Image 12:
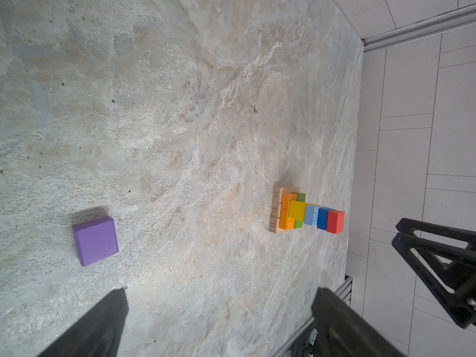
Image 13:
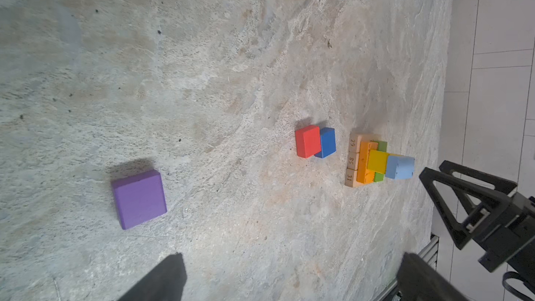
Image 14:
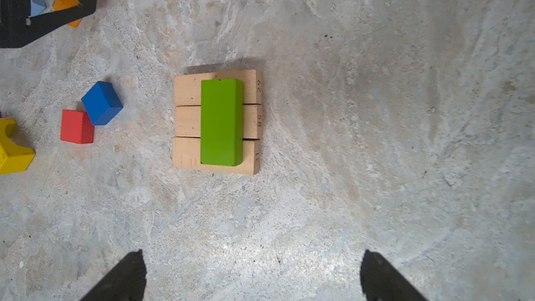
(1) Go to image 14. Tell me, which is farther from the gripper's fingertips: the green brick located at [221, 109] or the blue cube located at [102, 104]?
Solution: the blue cube
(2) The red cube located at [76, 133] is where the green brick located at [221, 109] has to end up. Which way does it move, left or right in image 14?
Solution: left
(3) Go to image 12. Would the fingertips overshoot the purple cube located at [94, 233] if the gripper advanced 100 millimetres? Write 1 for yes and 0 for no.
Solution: 1
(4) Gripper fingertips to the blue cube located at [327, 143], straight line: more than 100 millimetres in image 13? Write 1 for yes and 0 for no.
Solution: 1
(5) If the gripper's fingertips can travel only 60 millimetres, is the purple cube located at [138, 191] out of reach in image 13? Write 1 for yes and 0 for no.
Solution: 1
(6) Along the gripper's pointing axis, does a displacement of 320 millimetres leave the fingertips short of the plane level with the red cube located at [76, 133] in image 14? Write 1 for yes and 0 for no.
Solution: 0
